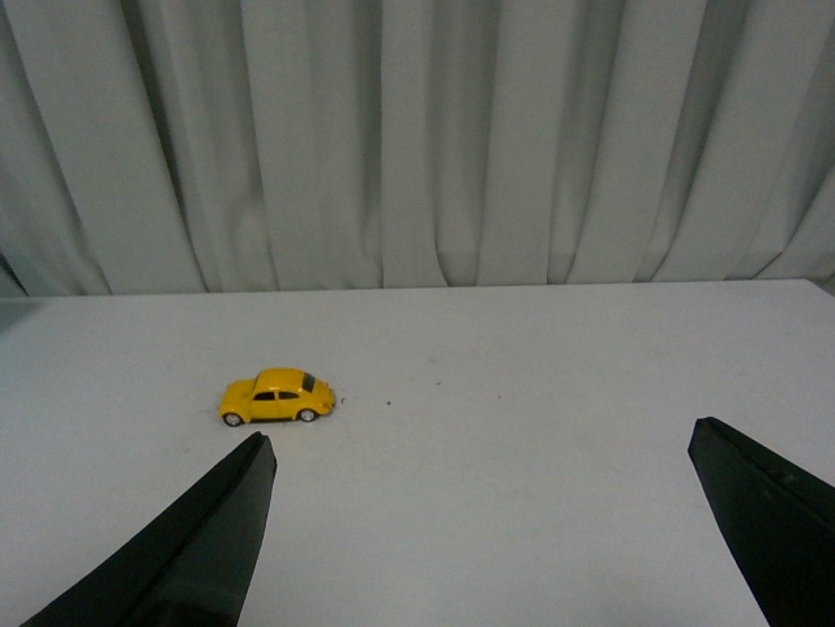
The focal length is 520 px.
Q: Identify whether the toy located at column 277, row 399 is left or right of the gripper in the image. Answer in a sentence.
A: In this image, the toy located at column 277, row 399 sits on the gripper's left.
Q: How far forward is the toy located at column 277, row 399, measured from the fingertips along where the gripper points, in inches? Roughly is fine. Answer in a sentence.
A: Along where the gripper points, the separation between its tips and the toy located at column 277, row 399 is 11 in.
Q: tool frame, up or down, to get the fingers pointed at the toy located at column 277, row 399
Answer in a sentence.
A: To aim directly at the toy located at column 277, row 399, the end effector must shift, in its own frame, down.
